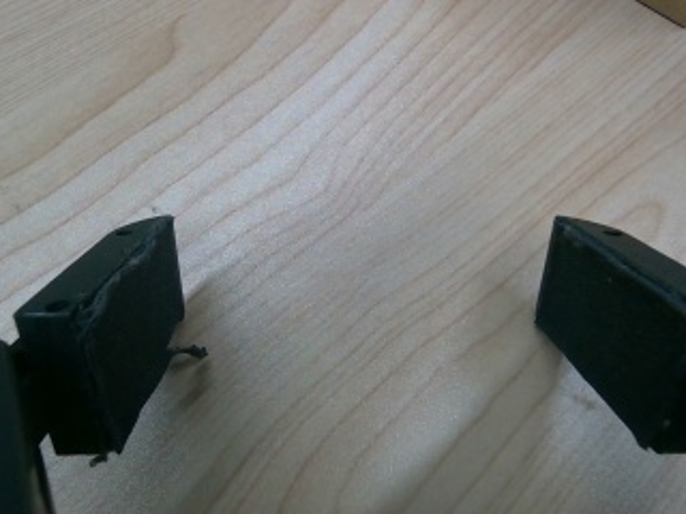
depth from camera for the spot at pixel (39,159) ~11.5 cm
How far away from the viewer does the spot at pixel (438,28) sit? ~13.9 cm
Quick one: depth of the spot at pixel (129,358)? ~6.8 cm
Please report the distance between the lens and the spot at pixel (329,345). ~9.8 cm
Need depth of the spot at pixel (569,114) from the camera. ~12.7 cm
Which of these is closer to the viewer: the spot at pixel (609,56) or the spot at pixel (350,178)? The spot at pixel (350,178)
